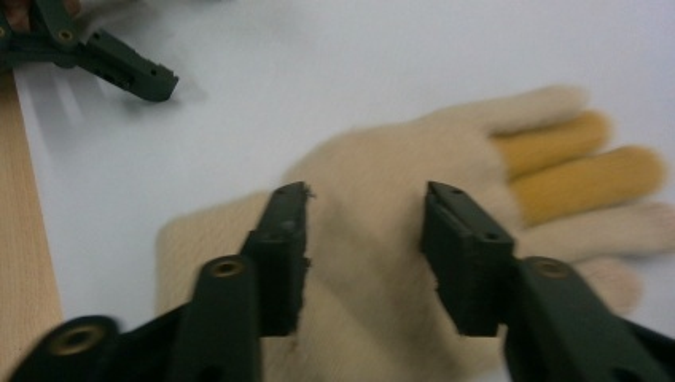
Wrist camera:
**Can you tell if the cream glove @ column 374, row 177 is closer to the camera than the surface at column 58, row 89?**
Yes.

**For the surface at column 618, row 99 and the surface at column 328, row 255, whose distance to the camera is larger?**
surface at column 618, row 99

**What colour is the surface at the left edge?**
Light wood brown

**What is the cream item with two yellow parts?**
It is a fabric work glove.

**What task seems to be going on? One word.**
Grasping

